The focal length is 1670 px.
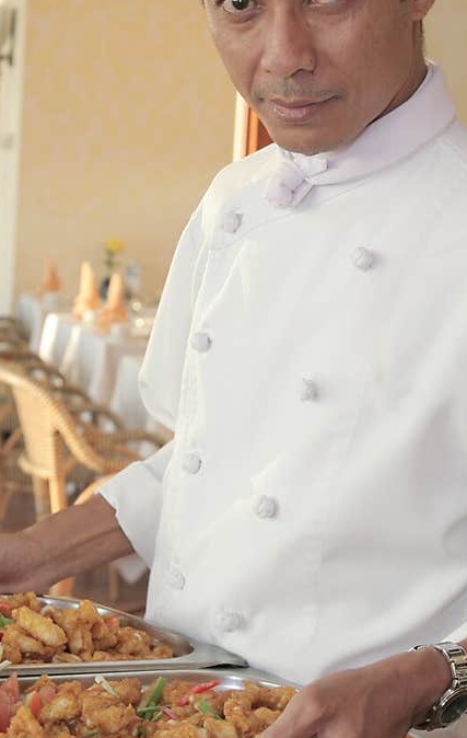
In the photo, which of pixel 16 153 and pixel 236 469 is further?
pixel 16 153

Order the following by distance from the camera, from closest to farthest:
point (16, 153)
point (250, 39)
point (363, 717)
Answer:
point (363, 717)
point (250, 39)
point (16, 153)

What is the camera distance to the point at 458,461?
1.25 meters

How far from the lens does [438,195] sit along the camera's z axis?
4.30 ft

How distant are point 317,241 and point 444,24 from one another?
225 centimetres

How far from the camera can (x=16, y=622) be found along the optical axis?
1361 mm

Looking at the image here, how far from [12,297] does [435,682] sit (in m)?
7.83

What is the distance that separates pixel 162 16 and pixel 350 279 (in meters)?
7.59

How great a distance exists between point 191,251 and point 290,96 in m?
0.37

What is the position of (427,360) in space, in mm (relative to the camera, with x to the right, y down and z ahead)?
(146, -6, 1251)

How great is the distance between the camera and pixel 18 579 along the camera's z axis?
1543mm

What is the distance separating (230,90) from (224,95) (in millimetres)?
100

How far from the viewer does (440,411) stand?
1238 millimetres

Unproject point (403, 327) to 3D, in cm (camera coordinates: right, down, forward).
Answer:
(13, -3, 127)

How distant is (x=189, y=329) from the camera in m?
1.60

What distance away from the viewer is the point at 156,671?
51.5 inches

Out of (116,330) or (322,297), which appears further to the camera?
(116,330)

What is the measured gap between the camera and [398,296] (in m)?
1.28

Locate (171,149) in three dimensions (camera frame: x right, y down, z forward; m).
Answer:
(-0.33, -1.16, 8.78)

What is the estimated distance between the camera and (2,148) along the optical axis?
9227 mm

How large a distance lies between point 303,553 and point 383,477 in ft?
0.29

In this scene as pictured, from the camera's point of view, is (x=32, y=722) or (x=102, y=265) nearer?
(x=32, y=722)

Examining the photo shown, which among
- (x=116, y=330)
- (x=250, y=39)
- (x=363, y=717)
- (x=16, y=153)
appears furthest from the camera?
(x=16, y=153)
